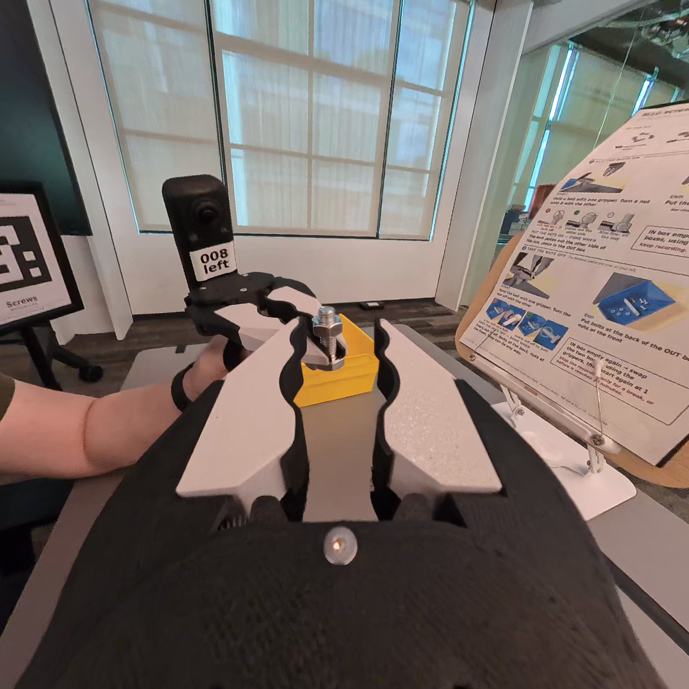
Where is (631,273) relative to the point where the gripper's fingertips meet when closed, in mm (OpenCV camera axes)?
(335, -68, 184)

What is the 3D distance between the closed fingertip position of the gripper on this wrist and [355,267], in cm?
320.0

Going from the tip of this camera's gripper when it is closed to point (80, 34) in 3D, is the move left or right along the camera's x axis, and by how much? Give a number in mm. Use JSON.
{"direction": "left", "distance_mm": 1680}

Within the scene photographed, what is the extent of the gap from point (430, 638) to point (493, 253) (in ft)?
12.909

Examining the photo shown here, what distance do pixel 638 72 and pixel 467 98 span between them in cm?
257.6

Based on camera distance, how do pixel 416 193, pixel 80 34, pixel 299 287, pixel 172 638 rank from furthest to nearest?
pixel 416 193, pixel 80 34, pixel 299 287, pixel 172 638

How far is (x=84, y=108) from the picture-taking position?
1.978 metres

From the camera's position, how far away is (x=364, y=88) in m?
2.612

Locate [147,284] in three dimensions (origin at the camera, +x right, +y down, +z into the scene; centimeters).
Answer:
(-173.1, -53.1, 253.7)

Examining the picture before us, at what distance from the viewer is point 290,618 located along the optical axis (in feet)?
0.138

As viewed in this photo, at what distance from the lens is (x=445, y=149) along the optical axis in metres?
3.100

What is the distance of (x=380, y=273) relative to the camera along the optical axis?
3384 mm

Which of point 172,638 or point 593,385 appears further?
point 593,385

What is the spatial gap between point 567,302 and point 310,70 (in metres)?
3.078

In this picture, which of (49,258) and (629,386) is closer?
(629,386)

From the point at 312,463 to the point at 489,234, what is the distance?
3.624 m

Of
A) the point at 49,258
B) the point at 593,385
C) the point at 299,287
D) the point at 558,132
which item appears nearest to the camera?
the point at 299,287

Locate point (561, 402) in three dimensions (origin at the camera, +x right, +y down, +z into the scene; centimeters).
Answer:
(27.3, 7.2, 36.4)

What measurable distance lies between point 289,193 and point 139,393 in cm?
281.3

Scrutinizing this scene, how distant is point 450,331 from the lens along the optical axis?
2.919 meters

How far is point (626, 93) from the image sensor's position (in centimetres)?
360.7

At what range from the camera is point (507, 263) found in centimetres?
47.3

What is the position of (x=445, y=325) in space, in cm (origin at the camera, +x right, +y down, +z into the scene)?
(107.6, -20.4, 306.9)

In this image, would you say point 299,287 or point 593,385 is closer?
point 299,287

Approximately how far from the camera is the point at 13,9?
0.857m

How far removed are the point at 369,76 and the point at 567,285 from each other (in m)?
3.191

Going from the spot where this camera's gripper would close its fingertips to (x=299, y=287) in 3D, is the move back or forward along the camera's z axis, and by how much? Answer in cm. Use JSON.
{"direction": "forward", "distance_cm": 9.1}
